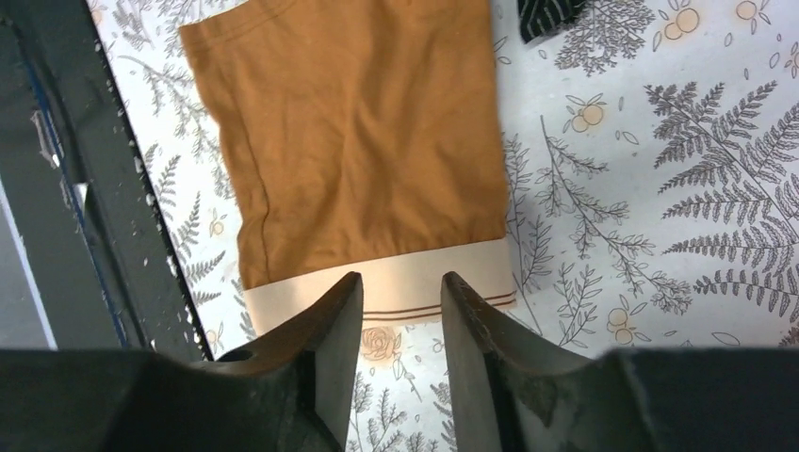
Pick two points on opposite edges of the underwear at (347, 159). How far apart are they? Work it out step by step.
Physical span ≈ 16.2 cm
Opposite edges: (228, 172), (501, 144)
Span in the image = √((501 − 228)² + (172 − 144)²) = 274 px
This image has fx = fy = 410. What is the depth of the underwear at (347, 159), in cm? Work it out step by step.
Depth = focal length × physical span / span in the image = 410 × 16.2 / 274 = 24.2 cm
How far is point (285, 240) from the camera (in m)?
0.237
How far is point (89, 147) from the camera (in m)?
0.287
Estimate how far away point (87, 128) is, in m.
0.287
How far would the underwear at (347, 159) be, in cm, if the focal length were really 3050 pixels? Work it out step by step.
Depth = focal length × physical span / span in the image = 3050 × 16.2 / 274 = 180.3 cm
